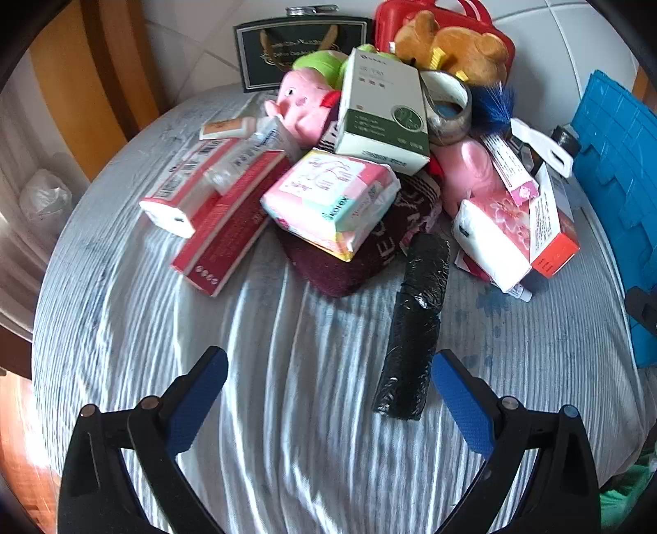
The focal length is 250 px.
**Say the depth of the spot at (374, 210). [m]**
0.184 m

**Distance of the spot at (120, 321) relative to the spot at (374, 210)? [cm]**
29.0 cm

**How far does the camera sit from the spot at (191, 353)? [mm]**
199 mm

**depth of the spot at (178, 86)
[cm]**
45.4 cm

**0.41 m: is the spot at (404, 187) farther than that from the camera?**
no

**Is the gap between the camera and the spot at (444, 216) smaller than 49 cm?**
yes

